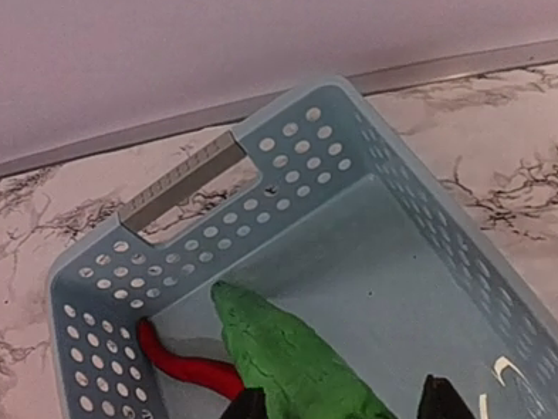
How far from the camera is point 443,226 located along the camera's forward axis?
0.203 m

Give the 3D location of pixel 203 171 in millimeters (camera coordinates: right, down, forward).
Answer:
(-40, -20, 259)

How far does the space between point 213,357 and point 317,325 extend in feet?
0.227

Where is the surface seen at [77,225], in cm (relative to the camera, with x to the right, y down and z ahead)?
(-18.2, 1.7, 41.8)

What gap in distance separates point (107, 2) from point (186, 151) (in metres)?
0.137

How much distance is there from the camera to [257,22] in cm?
34.1

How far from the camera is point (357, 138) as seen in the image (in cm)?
27.3

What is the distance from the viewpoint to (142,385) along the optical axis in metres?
0.283

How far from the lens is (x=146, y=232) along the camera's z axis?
11.49 inches

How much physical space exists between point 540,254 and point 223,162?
0.177 metres

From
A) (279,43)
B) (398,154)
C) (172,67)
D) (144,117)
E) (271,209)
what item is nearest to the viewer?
(398,154)

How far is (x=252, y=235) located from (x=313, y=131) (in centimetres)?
7.9

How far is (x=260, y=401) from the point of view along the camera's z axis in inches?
3.59

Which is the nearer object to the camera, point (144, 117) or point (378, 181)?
point (378, 181)

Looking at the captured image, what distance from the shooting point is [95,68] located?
16.06 inches

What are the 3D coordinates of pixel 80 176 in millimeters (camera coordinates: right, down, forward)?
(-194, -28, 451)

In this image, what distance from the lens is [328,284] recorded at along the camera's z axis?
28.1cm

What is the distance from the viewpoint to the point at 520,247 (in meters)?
0.242

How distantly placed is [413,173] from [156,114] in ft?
1.047

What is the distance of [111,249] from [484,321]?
20.7 cm

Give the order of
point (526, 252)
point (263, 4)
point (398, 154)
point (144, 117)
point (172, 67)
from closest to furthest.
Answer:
point (398, 154)
point (526, 252)
point (263, 4)
point (172, 67)
point (144, 117)

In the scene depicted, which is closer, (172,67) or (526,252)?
(526,252)

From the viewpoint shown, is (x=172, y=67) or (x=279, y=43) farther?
(x=172, y=67)
